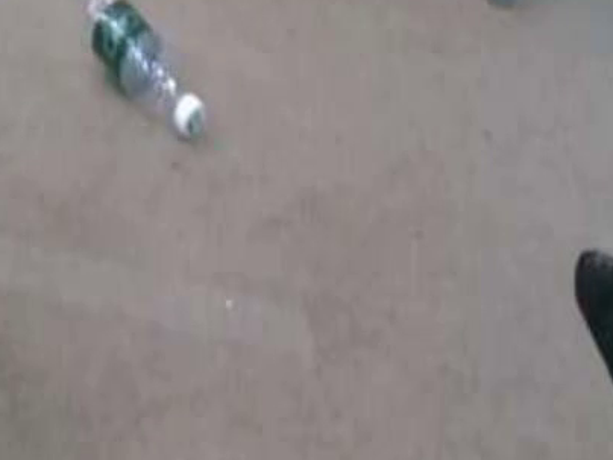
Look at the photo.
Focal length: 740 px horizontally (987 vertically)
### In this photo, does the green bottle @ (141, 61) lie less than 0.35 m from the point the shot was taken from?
nope

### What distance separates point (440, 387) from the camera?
0.583 m

